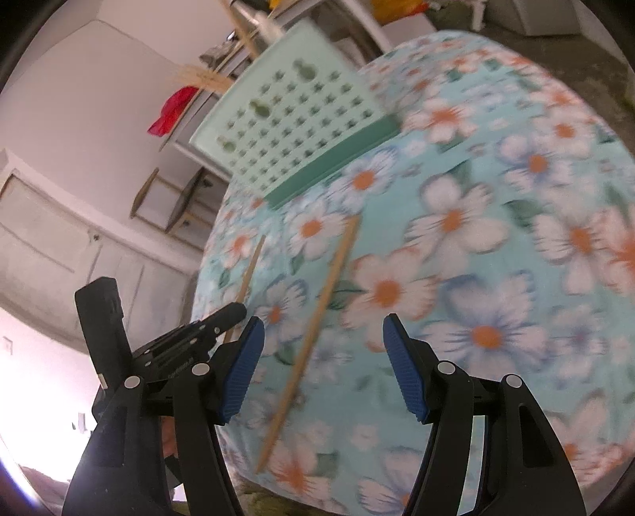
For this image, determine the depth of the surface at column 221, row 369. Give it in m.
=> 0.076 m.
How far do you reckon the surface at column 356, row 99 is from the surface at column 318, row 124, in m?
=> 0.044 m.
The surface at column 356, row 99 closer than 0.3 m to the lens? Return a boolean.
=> True
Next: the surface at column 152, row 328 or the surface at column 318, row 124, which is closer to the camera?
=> The surface at column 318, row 124.
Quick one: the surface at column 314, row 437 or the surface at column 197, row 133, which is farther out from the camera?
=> The surface at column 197, row 133.
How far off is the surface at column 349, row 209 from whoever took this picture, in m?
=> 0.196 m.
